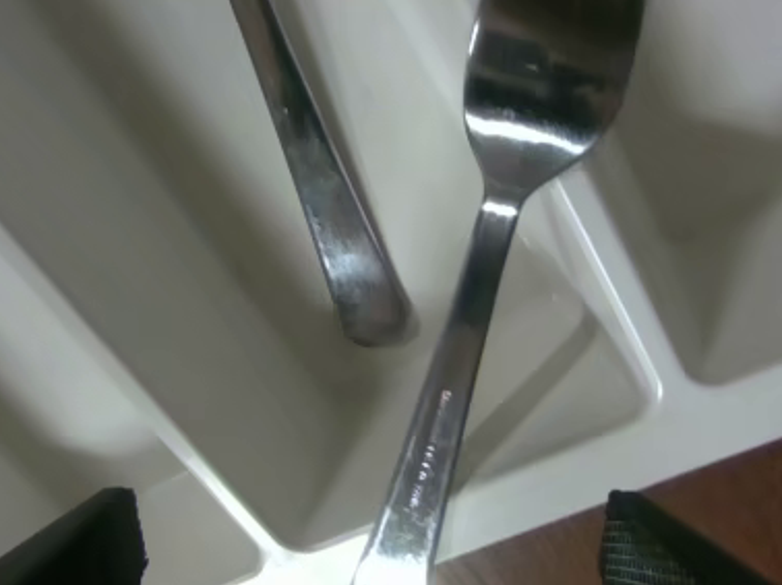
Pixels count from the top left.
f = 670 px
Q1. Still short of the metal fork at 557,27 after the jaws advance 19 mm straight ahead?
A1. Yes

Q2. sideways and vertical correction to aim the gripper at the metal fork at 557,27 in millimetres? Roughly is fine.
A2. You'd go 30 mm to the right and 63 mm up.

